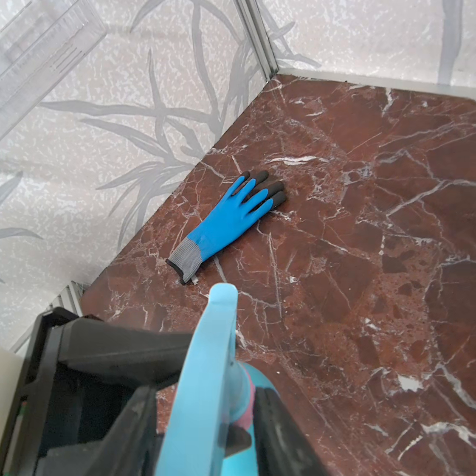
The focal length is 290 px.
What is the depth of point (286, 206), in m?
0.497
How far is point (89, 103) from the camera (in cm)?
58.2
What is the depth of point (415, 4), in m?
0.425
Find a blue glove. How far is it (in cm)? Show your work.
Location: (228, 217)
Endpoints: (173, 268), (261, 189)
Apparent size = sqrt((261 - 173)^2 + (268 - 189)^2) = 118 px
Physical size ≈ 21.4 cm
Depth = focal length * physical size / apparent size = 290 * 21.4 / 118 = 52.6 cm
